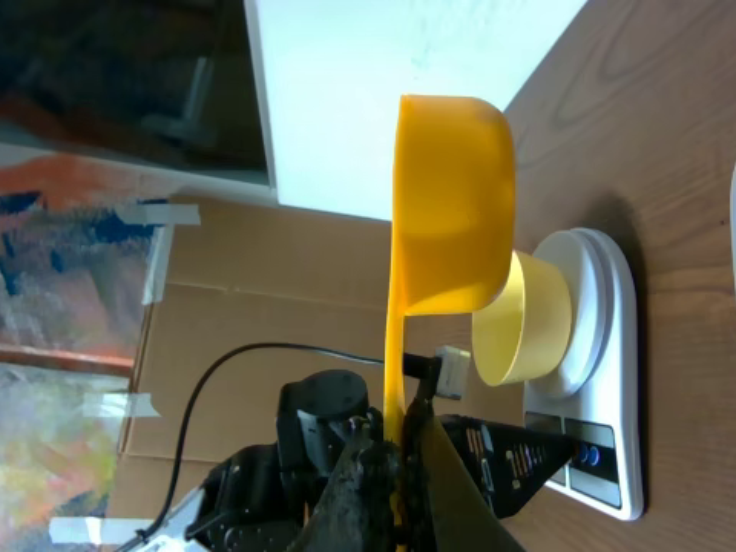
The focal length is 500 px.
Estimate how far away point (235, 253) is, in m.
1.181
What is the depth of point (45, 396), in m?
1.071
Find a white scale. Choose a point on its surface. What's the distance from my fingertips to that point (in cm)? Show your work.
Where the fingertips would meet: at (380, 456), depth ≈ 9.5 cm
White scale: at (581, 399), depth ≈ 38.6 cm
Forward = object depth - fingertip depth = 38.6 - 9.5 = 29.1 cm
Right of the fingertips ≈ 15.6 cm
Down from the fingertips ≈ 6.3 cm
Distance = √(forward² + right² + down²) = √(29.1² + 15.6² + 6.3²) = 33.6 cm
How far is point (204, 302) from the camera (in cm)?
115.0
